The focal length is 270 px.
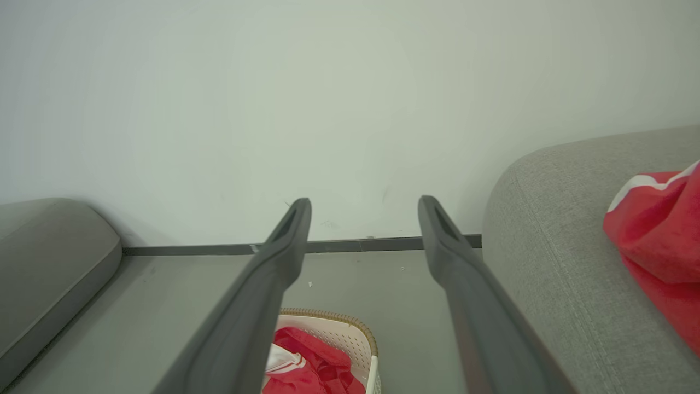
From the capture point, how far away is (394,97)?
498mm

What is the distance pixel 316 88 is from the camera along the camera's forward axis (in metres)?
0.518

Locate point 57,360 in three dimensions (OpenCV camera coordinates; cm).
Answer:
(-84.9, 48.2, 72.6)

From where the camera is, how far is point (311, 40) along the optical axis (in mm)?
467

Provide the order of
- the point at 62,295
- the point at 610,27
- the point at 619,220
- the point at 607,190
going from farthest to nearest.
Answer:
the point at 62,295
the point at 610,27
the point at 607,190
the point at 619,220

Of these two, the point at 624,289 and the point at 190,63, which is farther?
the point at 190,63

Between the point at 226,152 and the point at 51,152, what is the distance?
2.167 feet

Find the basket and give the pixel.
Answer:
[350,334]

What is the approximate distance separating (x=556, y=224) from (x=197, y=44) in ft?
2.106

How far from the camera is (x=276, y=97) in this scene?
1.796ft

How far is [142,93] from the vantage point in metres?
0.609

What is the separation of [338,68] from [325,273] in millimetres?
521

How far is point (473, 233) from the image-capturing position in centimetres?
66.3

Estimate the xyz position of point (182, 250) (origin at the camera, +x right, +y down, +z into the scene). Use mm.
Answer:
(-623, 209, 994)

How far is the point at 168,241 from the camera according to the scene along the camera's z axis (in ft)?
3.246

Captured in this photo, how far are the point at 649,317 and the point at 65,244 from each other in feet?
4.034

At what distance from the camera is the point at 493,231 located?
39.1 cm

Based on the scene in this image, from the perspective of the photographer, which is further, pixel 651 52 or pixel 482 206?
pixel 482 206
